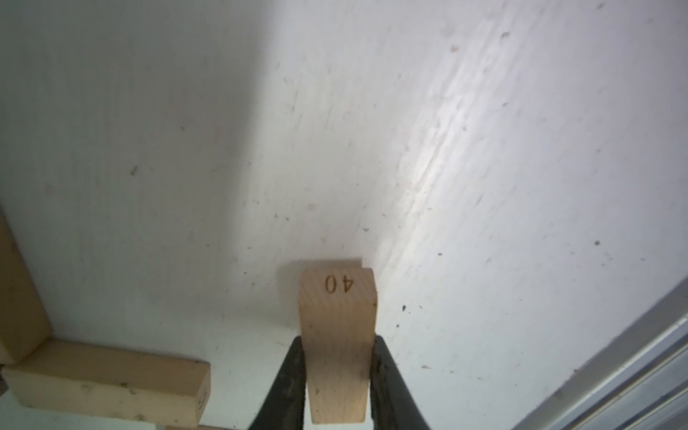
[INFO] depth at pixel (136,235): 83 millimetres.
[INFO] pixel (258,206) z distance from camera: 78 millimetres.
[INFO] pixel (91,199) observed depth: 78 millimetres.
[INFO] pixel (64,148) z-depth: 71 millimetres.
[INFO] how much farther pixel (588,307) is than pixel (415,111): 31 millimetres.
